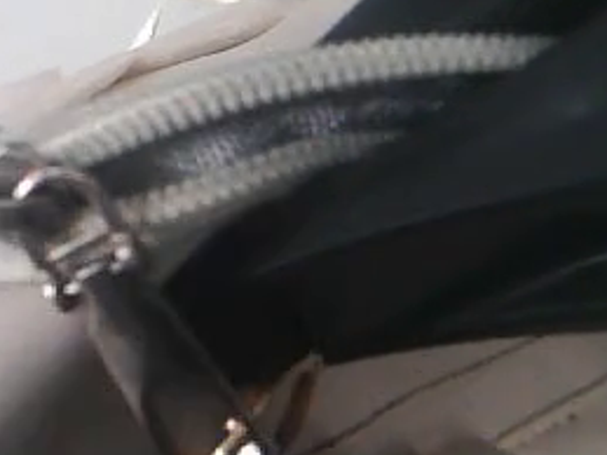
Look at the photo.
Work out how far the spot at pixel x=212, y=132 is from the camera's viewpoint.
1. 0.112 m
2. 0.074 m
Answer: 1
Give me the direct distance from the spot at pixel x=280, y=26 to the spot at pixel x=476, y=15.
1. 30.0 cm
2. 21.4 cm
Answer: 1
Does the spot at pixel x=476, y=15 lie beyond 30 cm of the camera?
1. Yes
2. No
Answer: 2
